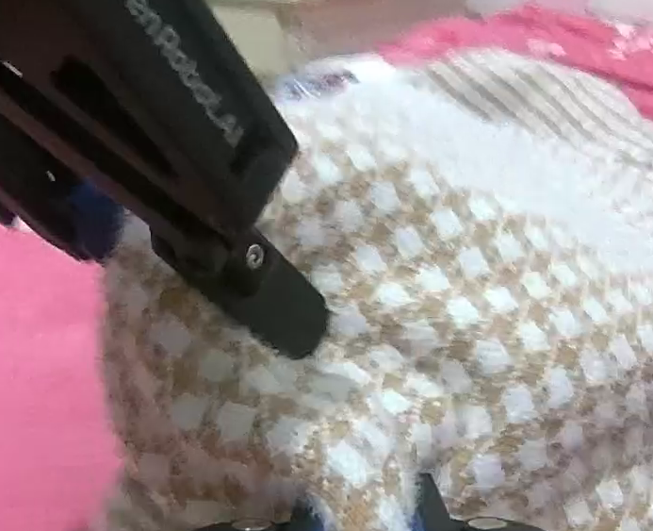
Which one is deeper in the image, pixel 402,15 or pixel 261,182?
pixel 402,15

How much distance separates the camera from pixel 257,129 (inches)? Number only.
4.0

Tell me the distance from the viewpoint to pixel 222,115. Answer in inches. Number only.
3.8

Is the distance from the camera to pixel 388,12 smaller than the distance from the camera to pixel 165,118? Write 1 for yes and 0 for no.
0

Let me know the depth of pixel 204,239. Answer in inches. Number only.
4.6

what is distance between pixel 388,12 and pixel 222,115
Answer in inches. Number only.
40.7

